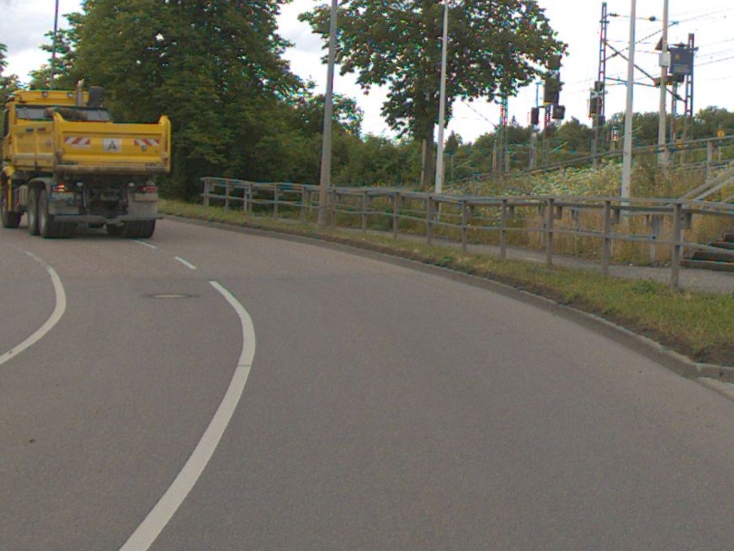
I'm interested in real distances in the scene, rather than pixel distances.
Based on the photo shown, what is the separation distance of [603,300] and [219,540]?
33.3 ft

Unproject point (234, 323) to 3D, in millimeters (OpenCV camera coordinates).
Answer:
(-1428, 499, 16427)

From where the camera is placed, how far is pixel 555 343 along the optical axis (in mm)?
14375

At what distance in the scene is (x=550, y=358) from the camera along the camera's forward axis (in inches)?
516

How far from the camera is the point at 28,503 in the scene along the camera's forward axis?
7540 millimetres

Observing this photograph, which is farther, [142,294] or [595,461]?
[142,294]

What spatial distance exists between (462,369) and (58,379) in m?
3.28

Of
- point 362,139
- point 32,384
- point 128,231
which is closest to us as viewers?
point 32,384

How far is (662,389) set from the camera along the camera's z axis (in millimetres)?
11239

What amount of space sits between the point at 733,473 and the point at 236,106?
47.2 meters

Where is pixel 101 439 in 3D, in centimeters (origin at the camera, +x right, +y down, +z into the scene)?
(-161, 96, 938)

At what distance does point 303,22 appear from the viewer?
42774 millimetres

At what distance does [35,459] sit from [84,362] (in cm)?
469

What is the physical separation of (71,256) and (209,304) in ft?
34.1

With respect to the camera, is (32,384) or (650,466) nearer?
(650,466)

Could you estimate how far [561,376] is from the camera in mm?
12068

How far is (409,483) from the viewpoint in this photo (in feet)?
25.8

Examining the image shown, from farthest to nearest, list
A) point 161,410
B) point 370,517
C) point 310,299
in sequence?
point 310,299 → point 161,410 → point 370,517

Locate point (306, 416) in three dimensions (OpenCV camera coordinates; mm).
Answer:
(-405, 913, 10203)

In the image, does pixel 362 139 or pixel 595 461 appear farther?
pixel 362 139

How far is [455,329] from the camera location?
1573 cm

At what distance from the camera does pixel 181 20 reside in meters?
53.7

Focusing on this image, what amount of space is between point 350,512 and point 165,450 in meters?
1.99
